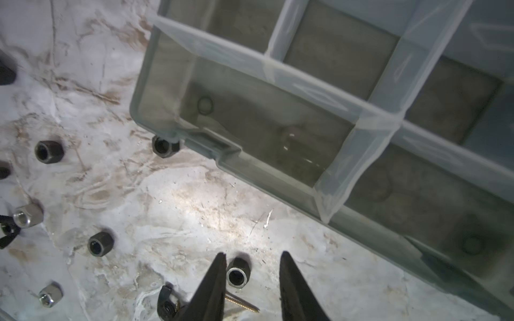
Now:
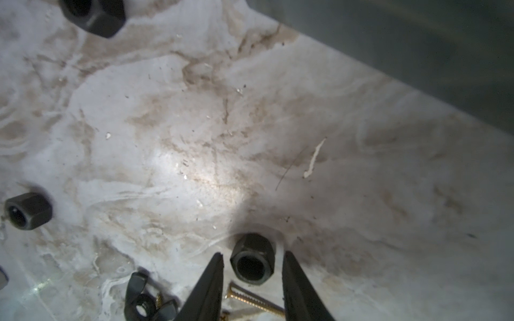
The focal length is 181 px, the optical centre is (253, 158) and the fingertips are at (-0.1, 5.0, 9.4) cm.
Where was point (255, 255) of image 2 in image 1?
[239, 270]
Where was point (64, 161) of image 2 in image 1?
[130, 214]
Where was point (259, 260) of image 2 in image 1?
[241, 273]
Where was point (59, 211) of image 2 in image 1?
[118, 244]
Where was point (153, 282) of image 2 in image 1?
[175, 293]
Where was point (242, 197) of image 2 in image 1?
[232, 237]
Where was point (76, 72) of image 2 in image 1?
[148, 168]
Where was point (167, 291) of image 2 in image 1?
[183, 299]
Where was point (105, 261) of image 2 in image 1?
[143, 278]
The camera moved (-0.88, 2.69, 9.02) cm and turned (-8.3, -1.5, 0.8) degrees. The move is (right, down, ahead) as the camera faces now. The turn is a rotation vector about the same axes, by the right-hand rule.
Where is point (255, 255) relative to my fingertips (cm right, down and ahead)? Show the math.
In image 1: (239, 270)
Lens distortion: small, but non-square pixels can throw off triangulation
Depth by eye ≈ 8.8 cm
Right of the camera ≈ 0.1 cm
Down from the camera ≈ 4.4 cm
Offset = (right, down, depth) - fingertips = (0.1, 4.4, 8.8) - (-0.1, 5.0, 9.4) = (0.2, -0.6, -0.6) cm
Between the fingers? yes
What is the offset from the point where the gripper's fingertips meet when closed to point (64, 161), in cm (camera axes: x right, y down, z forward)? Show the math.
In image 1: (130, 214)
Lens distortion: small
Corrected for the turn = (130, 214) rotated by (8.3, 1.5, -0.8) degrees = (141, 187)
Disparity in x = 141 - 64 = 77 px
Pixels from centre = 141 - 253 = -112 px
Depth = (focal length · move right - pixels from centre · move ahead) / disparity = (181 · (-0.88) - (-112) · 9.02) / 77 = (-159.28 - (-1010.24)) / 77 = 850.96 / 77 = 11.1 cm
Right of the camera = (x - centre x) · depth / focal length = (64 - 253) · 11.1 / 181 = -11.6 cm
Down from the camera = (y - centre y) · depth / focal length = (161 - 158) · 11.1 / 181 = 0.2 cm
Offset = (right, down, depth) - fingertips = (-11.6, 0.2, 11.1) - (-0.1, 5.0, 9.4) = (-11.5, -4.8, 1.7) cm
Between the fingers? no
